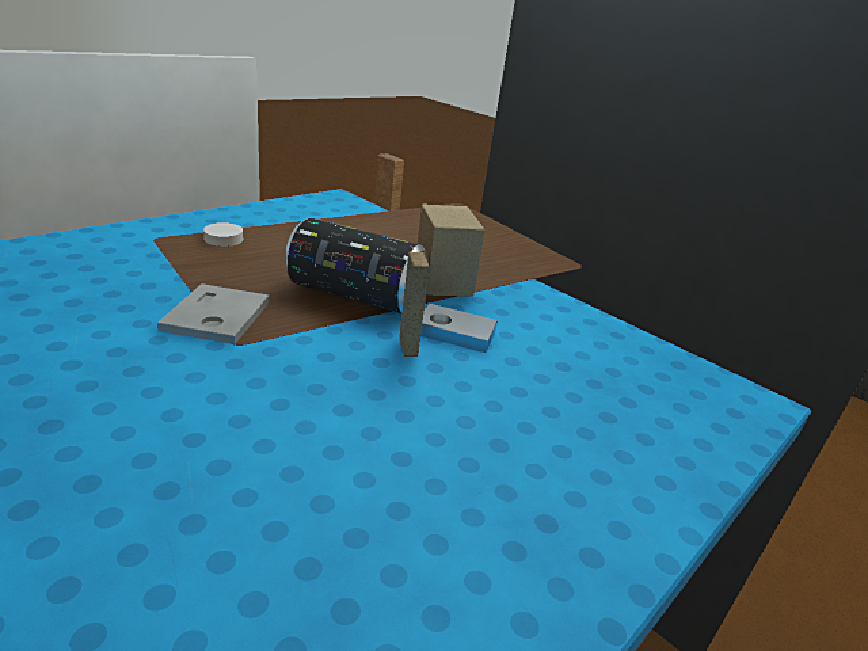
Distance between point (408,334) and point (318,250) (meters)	0.126
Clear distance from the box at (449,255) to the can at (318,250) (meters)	0.007
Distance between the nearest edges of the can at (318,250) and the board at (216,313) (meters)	0.029
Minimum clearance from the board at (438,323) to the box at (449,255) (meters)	0.040
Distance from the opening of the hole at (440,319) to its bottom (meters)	0.007
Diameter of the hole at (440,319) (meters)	0.020
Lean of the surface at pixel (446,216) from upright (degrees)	90
